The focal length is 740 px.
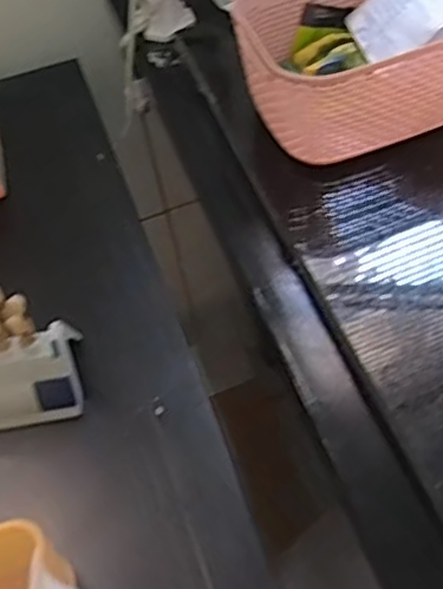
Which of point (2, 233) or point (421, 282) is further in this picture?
point (2, 233)

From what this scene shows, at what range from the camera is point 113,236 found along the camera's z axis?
575mm

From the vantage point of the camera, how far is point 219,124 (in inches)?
21.32

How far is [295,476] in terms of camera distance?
1.499 ft

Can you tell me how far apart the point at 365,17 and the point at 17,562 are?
392 mm

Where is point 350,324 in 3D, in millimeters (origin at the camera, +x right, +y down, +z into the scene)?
(72, 16, 418)

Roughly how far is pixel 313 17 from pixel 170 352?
25.8cm

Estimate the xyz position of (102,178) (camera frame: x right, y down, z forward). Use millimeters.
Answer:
(-98, -96, 606)

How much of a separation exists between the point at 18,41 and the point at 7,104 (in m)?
0.157

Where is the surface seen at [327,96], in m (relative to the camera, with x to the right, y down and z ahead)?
(0.064, -0.118, 0.426)

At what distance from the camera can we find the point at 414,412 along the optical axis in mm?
381

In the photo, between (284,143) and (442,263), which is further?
(284,143)

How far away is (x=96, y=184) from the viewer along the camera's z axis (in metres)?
0.603

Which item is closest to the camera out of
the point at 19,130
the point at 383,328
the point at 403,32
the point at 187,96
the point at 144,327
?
the point at 383,328

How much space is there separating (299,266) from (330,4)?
0.652 ft

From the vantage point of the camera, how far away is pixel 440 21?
448mm

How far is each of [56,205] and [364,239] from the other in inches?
10.37

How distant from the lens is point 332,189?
0.482 m

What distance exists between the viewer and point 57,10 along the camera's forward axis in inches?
29.35

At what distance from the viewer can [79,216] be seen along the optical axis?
0.591 meters

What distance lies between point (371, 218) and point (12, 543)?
271 millimetres

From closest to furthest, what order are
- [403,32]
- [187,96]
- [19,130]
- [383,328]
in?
[383,328], [403,32], [187,96], [19,130]

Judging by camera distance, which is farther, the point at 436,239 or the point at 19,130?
the point at 19,130
